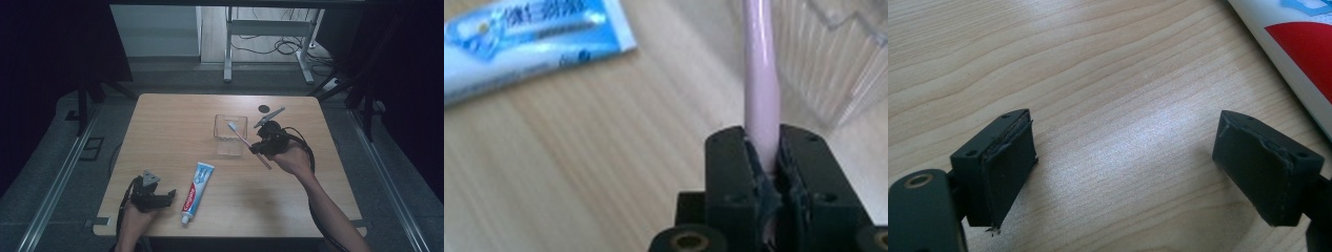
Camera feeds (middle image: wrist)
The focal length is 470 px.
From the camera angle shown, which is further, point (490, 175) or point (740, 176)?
point (490, 175)

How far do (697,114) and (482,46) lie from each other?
4.57 inches

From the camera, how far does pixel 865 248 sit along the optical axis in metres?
0.066

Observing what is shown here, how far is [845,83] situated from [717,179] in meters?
0.117

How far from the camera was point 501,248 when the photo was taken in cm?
24.7

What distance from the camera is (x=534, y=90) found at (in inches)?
10.73

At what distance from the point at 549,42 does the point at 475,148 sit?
0.231ft

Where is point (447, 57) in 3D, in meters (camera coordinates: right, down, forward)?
(-0.110, -0.035, 0.255)

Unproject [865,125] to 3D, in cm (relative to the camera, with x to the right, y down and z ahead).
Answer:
(10.2, -0.1, 23.4)

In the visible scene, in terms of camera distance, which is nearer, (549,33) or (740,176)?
(740,176)

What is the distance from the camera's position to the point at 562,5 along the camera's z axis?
267 millimetres

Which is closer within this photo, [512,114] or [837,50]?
[837,50]

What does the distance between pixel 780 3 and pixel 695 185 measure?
3.91 inches

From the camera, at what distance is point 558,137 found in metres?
0.261

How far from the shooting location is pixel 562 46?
0.259 meters

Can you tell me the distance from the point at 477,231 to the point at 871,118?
0.690 feet

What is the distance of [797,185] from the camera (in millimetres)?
81

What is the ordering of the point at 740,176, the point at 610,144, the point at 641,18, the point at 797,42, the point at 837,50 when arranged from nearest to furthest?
the point at 740,176
the point at 837,50
the point at 797,42
the point at 610,144
the point at 641,18

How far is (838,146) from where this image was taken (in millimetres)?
232

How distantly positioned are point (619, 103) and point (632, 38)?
0.119 ft

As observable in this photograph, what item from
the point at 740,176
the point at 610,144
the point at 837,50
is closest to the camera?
the point at 740,176

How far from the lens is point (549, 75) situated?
274 millimetres

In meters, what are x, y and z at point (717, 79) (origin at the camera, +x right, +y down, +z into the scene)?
(0.028, -0.025, 0.255)
